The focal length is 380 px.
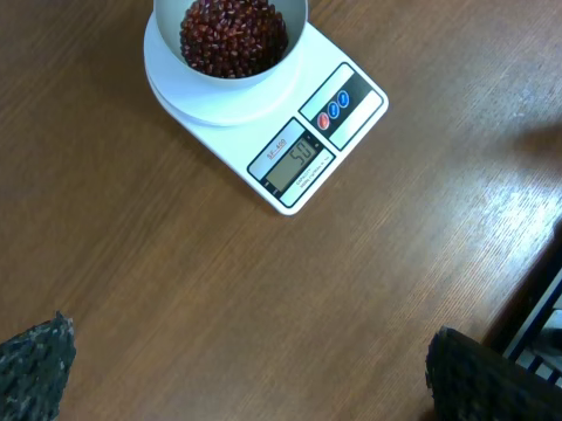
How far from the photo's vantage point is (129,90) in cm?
36.5

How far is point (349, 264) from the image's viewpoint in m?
0.370

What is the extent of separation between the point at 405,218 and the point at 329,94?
0.141m

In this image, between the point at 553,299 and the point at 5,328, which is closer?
the point at 5,328

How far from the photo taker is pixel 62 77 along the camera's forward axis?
361 millimetres

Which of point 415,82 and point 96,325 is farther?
point 415,82

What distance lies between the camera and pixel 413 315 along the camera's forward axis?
0.371 meters

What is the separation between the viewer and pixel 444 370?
0.094 m

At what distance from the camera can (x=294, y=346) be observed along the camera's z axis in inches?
14.08

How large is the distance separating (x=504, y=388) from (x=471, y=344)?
0.043 ft

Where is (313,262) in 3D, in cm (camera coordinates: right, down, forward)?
(3.0, 5.0, 36.7)

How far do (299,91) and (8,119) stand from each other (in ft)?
0.928

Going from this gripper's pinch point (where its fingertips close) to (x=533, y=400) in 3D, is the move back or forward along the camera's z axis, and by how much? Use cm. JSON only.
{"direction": "back", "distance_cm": 2.8}

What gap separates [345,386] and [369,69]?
31.1 cm

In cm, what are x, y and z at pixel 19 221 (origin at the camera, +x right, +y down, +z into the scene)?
(-24.9, 1.1, 34.4)

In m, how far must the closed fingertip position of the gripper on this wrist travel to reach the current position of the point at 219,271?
0.268

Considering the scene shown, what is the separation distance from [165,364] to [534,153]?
418 mm

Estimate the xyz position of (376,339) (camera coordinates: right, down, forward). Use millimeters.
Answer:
(90, 123, 366)

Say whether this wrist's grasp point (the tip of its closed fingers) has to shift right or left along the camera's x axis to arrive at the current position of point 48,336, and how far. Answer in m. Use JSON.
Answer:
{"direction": "left", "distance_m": 0.045}

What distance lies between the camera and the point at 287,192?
1.158ft

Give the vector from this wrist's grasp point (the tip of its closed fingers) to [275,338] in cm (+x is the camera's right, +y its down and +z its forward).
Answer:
(0.2, 8.6, 26.2)

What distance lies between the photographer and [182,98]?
0.329m

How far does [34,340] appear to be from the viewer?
77mm

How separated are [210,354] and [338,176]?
210mm

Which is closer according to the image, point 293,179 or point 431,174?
point 293,179
